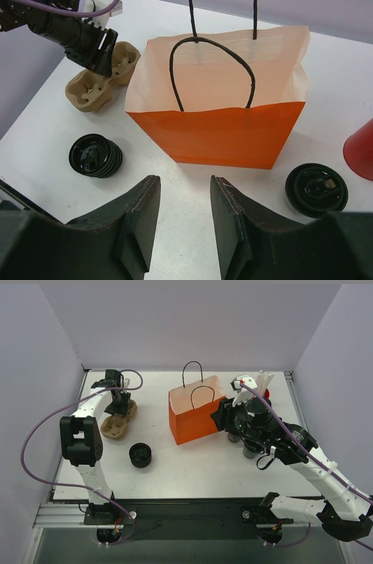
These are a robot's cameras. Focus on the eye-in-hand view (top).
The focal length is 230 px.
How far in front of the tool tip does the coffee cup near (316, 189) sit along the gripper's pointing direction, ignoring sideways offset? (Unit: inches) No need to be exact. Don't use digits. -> three inches
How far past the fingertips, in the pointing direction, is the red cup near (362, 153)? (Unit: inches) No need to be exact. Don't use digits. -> six inches
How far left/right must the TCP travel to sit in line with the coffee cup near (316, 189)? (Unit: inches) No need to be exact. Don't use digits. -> right eight inches
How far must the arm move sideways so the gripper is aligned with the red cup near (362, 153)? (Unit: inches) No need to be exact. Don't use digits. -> right twelve inches
